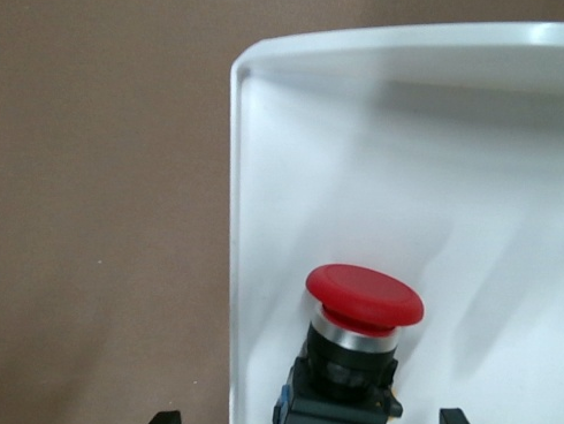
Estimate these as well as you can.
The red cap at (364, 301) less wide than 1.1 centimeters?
no
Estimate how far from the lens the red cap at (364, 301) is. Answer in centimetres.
The depth is 15.3 centimeters.
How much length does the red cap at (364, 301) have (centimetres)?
Looks like 4.3 centimeters.
